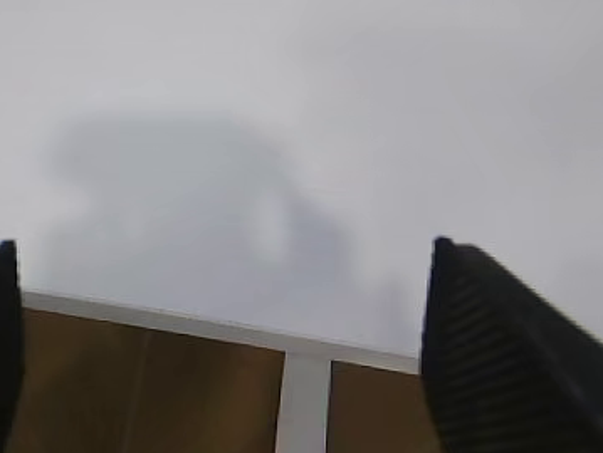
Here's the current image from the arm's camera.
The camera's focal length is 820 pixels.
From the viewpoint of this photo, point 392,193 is three hundred seventy-seven millimetres away.
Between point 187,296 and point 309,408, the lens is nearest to point 187,296.
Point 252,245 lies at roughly three hundred fifty-one millimetres from the camera.
